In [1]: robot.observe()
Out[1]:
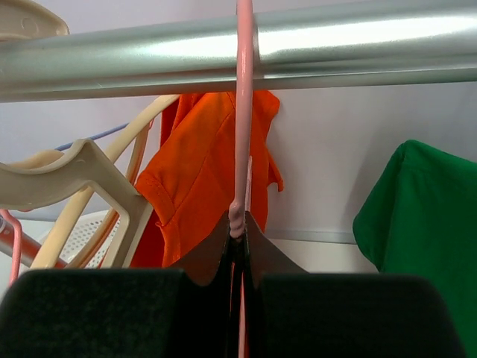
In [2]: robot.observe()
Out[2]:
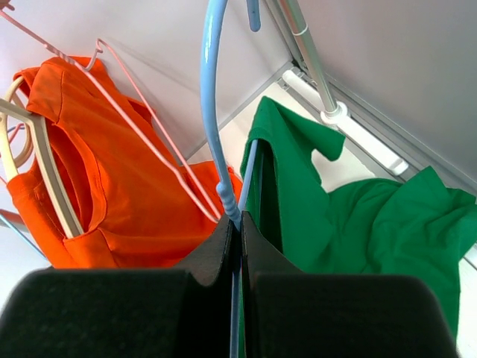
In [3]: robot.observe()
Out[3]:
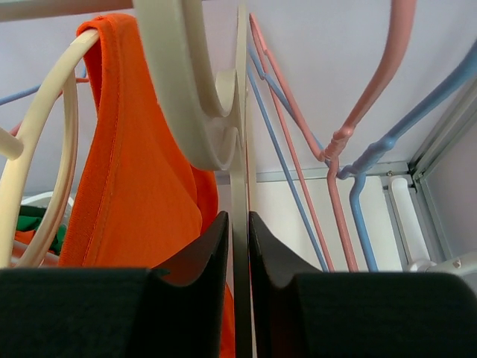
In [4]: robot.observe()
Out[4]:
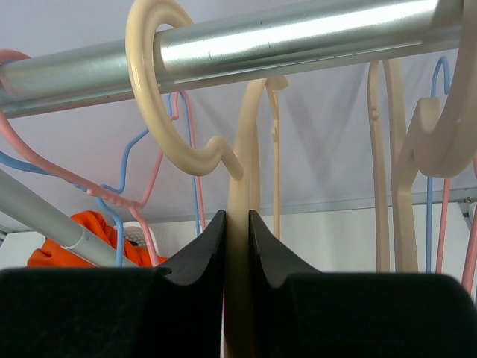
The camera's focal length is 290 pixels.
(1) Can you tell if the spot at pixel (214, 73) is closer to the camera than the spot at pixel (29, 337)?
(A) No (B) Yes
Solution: (A)
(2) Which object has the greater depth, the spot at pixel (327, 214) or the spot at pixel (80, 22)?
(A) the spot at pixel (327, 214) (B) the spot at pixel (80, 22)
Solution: (A)
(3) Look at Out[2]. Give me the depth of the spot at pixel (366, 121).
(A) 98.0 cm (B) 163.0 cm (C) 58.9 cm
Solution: (C)
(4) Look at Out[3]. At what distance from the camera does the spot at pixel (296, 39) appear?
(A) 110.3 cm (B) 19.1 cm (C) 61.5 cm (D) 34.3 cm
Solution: (D)
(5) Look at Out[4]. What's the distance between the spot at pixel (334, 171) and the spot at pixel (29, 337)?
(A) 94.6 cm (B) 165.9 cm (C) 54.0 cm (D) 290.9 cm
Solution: (C)
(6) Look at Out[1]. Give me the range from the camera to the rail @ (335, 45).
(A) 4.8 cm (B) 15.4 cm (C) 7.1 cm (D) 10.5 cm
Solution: (C)
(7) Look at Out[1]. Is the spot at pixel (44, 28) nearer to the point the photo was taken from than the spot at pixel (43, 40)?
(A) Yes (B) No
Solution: (B)
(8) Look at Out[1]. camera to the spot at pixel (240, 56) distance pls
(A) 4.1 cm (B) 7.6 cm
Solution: (B)
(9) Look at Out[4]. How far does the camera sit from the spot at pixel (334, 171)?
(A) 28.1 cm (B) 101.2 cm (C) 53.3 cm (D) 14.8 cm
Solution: (C)
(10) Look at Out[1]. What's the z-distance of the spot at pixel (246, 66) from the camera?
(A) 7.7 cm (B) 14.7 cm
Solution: (A)
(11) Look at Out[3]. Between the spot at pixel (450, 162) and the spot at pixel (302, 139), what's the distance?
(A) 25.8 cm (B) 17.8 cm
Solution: (A)
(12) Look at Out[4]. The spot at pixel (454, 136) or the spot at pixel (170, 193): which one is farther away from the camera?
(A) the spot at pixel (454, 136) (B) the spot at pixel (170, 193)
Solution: (B)
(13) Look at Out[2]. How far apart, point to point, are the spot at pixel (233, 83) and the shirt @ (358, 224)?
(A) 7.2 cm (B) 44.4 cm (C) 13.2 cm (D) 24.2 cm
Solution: (B)
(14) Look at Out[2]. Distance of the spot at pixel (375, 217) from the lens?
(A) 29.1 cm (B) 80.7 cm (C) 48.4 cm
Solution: (C)
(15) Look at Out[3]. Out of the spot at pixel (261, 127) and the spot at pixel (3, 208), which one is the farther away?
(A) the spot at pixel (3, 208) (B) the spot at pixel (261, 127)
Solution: (B)
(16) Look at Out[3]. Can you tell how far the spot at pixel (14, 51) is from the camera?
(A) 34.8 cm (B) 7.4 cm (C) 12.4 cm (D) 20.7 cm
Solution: (A)
